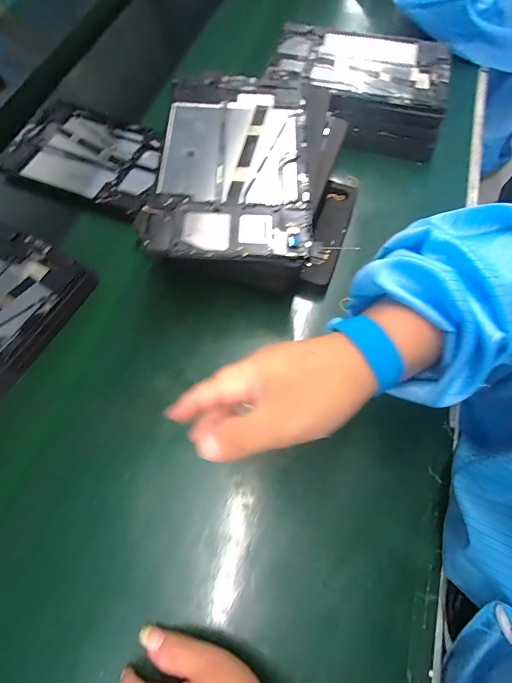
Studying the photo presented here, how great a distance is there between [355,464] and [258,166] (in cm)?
31.2

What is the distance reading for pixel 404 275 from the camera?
7.53 inches

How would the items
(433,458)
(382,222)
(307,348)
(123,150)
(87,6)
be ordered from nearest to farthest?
(307,348) < (433,458) < (382,222) < (123,150) < (87,6)

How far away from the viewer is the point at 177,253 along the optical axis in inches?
11.46

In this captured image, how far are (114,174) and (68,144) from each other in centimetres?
9.6

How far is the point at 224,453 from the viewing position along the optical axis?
0.186m

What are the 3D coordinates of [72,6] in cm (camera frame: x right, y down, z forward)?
(-58.9, -107.7, 105.8)

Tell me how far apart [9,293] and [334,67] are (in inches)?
20.22

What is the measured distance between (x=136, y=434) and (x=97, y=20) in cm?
147.5

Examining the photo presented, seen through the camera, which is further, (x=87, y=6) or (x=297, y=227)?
(x=87, y=6)

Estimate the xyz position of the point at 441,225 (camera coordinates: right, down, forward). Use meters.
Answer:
(0.137, -0.085, 0.243)

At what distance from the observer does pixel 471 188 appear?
44.8 cm

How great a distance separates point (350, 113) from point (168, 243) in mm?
337

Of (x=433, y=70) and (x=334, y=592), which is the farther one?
(x=433, y=70)

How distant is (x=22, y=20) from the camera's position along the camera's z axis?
1.047 m

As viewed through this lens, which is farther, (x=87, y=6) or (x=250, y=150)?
(x=87, y=6)

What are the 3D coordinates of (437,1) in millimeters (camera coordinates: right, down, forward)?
(289, -542, 524)

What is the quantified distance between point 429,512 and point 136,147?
573 millimetres

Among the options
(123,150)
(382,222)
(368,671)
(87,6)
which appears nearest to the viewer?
(368,671)

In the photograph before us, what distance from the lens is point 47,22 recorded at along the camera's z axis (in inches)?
42.20

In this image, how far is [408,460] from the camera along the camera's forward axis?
31.4 cm

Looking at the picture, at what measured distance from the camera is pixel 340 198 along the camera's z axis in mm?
423

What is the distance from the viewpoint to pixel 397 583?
0.280m
